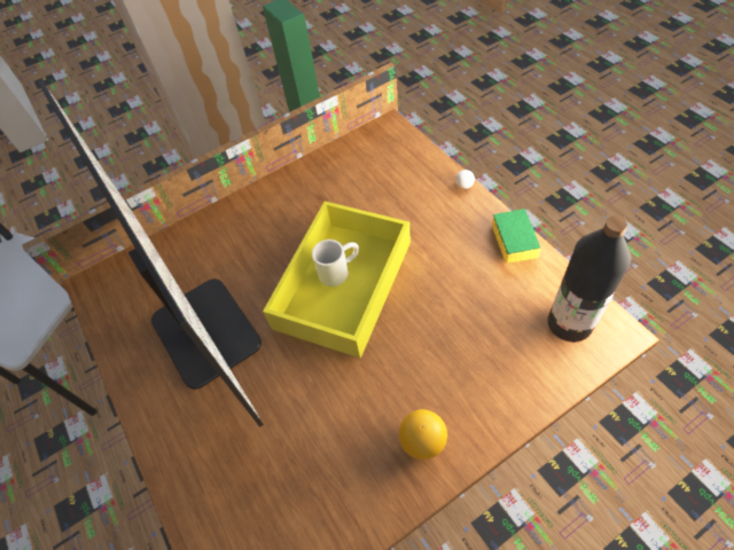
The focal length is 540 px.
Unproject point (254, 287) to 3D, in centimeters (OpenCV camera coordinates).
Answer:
(-24.8, 2.6, 119.0)

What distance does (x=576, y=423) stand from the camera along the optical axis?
1.864 metres

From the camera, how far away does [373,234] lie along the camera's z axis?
1231 mm

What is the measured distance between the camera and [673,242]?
2242mm

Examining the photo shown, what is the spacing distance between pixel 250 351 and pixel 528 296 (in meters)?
0.579

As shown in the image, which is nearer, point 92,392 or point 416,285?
point 416,285

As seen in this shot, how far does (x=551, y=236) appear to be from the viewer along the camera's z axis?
2311 millimetres

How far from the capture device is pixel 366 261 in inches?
47.18

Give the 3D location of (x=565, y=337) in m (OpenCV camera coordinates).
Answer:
(0.384, 0.121, 1.045)

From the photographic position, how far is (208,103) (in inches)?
87.44

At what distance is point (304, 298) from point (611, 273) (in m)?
0.605

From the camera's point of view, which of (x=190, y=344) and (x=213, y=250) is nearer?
(x=190, y=344)

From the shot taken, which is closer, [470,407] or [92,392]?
[470,407]

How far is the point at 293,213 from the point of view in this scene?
129.9 cm

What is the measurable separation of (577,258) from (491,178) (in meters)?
1.715

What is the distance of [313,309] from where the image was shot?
1141 mm

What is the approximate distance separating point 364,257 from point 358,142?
0.373 metres
